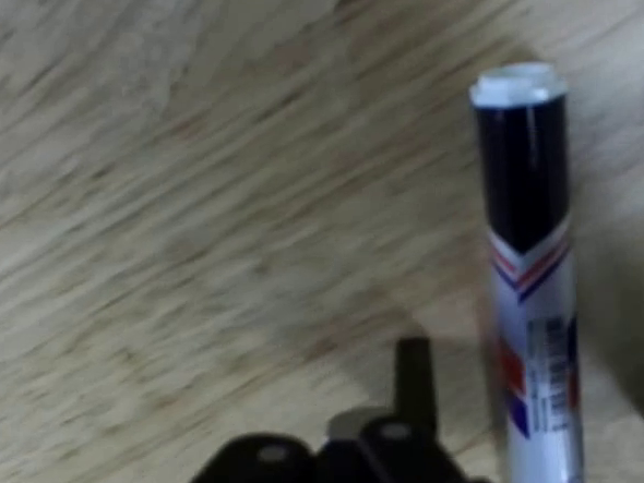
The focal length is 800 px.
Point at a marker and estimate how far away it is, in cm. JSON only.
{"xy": [532, 335], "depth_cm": 14.8}
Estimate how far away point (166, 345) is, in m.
0.167
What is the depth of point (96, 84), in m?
0.144
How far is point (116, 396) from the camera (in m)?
0.173
